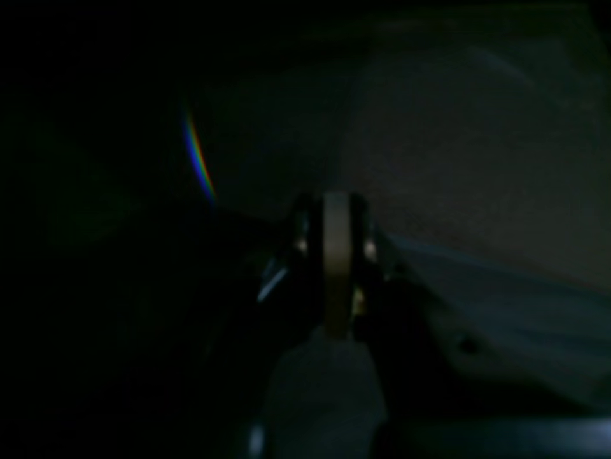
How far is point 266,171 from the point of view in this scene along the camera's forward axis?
6.73 inches

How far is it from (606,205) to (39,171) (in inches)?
16.29

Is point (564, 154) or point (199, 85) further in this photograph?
point (564, 154)

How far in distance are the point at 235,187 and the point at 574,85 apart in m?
0.291

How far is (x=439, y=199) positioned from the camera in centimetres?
21.7

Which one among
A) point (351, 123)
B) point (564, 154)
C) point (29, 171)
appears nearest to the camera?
point (29, 171)

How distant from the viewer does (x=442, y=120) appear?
0.214 m

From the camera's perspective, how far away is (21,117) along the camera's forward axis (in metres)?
0.134

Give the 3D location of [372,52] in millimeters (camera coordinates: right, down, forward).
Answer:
(38, -98, 191)

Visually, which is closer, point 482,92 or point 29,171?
point 29,171

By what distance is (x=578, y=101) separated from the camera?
0.892 feet

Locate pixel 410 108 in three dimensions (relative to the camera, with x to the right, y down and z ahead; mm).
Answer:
(63, -72, 204)

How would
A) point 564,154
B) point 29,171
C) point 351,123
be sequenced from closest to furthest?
point 29,171, point 351,123, point 564,154

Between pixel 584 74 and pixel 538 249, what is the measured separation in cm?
15.4

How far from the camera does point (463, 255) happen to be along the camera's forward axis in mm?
229

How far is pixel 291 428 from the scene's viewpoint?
0.185 m

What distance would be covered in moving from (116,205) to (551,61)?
0.313m

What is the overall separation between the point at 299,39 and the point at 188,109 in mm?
66

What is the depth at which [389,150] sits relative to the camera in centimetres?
19.9

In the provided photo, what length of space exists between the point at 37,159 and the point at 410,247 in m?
0.186

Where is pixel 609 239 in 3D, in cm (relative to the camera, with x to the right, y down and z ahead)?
(28.6, 0.9, 30.4)

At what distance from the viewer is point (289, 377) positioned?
7.22 inches
